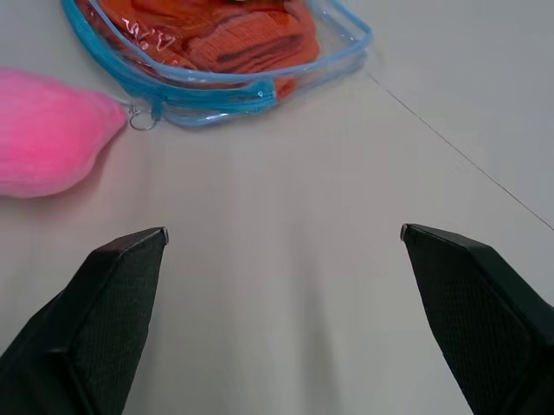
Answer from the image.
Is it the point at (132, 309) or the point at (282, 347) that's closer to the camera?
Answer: point at (132, 309)
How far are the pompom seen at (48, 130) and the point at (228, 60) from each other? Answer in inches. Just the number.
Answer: 5.2
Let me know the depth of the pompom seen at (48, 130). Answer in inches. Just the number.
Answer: 6.4
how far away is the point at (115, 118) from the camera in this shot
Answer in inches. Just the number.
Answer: 8.1
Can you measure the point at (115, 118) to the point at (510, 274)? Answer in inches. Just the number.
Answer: 8.3
